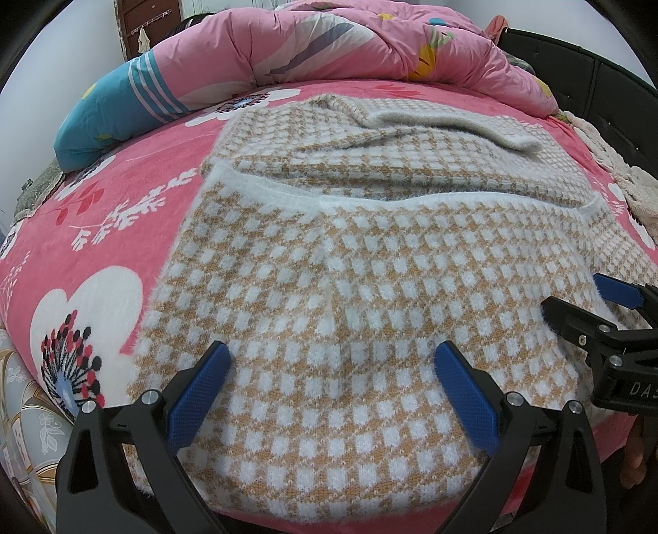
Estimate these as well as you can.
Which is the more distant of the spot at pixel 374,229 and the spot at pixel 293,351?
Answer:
The spot at pixel 374,229.
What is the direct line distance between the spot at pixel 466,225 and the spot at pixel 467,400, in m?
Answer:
0.096 m.
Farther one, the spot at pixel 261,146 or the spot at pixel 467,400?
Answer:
The spot at pixel 261,146.
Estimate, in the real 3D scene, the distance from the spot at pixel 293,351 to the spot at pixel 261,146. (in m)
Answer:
0.159 m.
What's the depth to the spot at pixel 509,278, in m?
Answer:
0.110 m.
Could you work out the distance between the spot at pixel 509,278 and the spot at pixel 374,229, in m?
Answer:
0.079 m.
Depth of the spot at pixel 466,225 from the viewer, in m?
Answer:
0.128 m.
